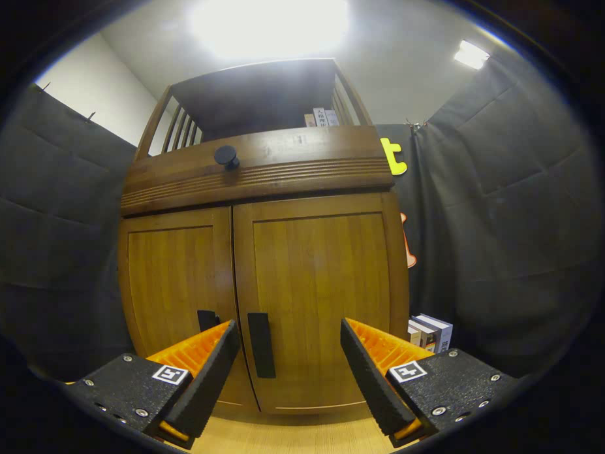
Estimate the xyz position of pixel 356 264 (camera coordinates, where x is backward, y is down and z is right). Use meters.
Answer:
(-0.309, 0.065, 0.083)

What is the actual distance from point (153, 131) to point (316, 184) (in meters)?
0.50

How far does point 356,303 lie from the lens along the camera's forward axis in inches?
11.71

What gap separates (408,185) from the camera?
3.490 ft

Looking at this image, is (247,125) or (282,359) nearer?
(282,359)

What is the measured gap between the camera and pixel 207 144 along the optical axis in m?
0.36

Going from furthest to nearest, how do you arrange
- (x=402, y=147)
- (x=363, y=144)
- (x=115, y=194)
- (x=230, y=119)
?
(x=402, y=147), (x=115, y=194), (x=230, y=119), (x=363, y=144)

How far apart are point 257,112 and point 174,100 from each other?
0.34 meters

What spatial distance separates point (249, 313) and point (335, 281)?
0.14 m

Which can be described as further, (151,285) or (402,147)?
(402,147)

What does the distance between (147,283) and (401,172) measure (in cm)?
125.8

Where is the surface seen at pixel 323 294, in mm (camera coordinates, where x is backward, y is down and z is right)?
(-302, 117, 33)

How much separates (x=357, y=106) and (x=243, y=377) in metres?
0.69

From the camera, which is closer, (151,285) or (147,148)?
(151,285)

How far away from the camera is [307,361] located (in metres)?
0.28

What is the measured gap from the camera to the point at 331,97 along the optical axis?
0.63 metres

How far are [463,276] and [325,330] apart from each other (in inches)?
29.49

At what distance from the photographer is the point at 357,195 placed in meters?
0.33

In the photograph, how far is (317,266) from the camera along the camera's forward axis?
0.31 metres

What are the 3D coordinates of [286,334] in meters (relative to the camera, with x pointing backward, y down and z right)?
(-0.290, 0.192, -0.022)

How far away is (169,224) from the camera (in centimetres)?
32.3

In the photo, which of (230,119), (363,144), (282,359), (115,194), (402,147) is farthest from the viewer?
(402,147)

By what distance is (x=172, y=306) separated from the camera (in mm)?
295
